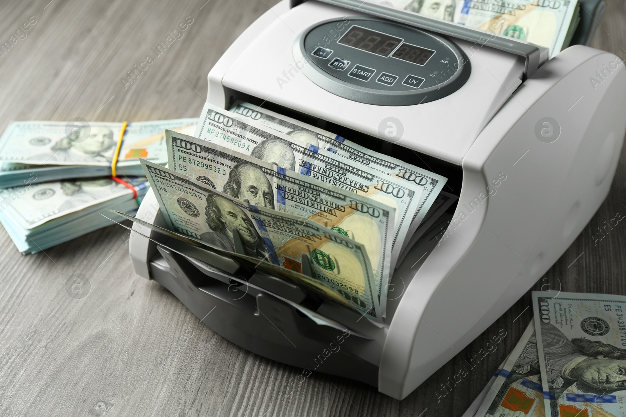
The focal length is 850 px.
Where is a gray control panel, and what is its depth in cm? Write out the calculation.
Pixel: (382, 62)
Endpoints: (294, 48), (468, 74)
Span in the image = √((468 - 294)² + (74 - 48)²) = 176 px
Physical span ≈ 10.9 cm
Distance = focal length · physical span / span in the image = 850 · 10.9 / 176 = 52.6 cm
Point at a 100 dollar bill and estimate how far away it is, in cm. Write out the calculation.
Pixel: (266, 234)
Endpoints: (142, 165), (373, 283)
Span in the image = √((373 - 142)² + (283 - 165)²) = 259 px
Physical span ≈ 14.7 cm
Distance = focal length · physical span / span in the image = 850 · 14.7 / 259 = 48.2 cm
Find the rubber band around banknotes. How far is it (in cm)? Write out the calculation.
Pixel: (117, 149)
Endpoints: (113, 176), (125, 121)
Span in the image = √((125 - 113)² + (176 - 121)²) = 56 px
Physical span ≈ 4.3 cm
Distance = focal length · physical span / span in the image = 850 · 4.3 / 56 = 65.3 cm
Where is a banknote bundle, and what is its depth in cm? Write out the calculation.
Pixel: (294, 202)
Endpoints: (141, 159), (422, 232)
Span in the image = √((422 - 141)² + (232 - 159)²) = 290 px
Physical span ≈ 16.7 cm
Distance = focal length · physical span / span in the image = 850 · 16.7 / 290 = 48.9 cm
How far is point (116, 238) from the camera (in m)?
0.62
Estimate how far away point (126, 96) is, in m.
0.76
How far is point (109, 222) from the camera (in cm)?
63.2
